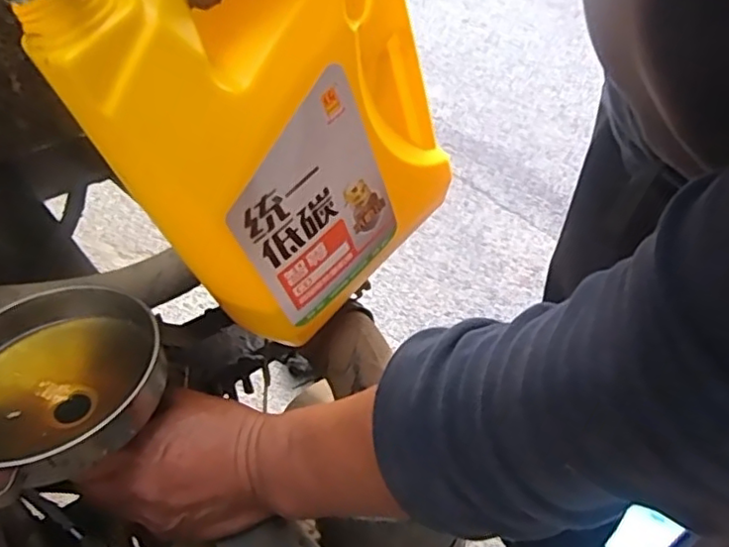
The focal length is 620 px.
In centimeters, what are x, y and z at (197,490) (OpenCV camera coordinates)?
(-10.3, 13.3, 36.8)

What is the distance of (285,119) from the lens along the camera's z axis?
0.361 metres

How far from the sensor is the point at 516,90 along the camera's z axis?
8.141 ft

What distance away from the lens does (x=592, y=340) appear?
23.0cm

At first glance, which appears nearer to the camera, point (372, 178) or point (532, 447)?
point (532, 447)

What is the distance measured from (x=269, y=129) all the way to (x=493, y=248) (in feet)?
4.887

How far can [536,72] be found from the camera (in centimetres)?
263.6

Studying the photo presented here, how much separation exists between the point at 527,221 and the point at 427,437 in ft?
5.596

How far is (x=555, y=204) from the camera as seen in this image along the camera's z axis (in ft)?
6.339

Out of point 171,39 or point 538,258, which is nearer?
point 171,39

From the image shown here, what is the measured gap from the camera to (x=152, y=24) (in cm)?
30.6

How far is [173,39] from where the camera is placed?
31.4cm

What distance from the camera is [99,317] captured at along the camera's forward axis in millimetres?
409

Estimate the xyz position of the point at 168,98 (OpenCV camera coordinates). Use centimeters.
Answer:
(-10.0, -8.9, 31.7)

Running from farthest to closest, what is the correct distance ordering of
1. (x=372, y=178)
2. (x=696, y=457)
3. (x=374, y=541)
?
1. (x=374, y=541)
2. (x=372, y=178)
3. (x=696, y=457)

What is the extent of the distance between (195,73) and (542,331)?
8.45 inches

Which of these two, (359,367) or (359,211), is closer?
(359,211)

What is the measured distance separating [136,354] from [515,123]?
2.099 meters

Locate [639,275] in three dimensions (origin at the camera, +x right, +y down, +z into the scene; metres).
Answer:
(0.095, 0.001, 0.223)

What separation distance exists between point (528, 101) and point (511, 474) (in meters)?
2.337

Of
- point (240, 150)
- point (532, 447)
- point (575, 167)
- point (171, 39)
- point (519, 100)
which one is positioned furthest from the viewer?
point (519, 100)

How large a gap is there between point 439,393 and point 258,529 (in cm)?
20.5

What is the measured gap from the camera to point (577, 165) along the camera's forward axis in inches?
81.23
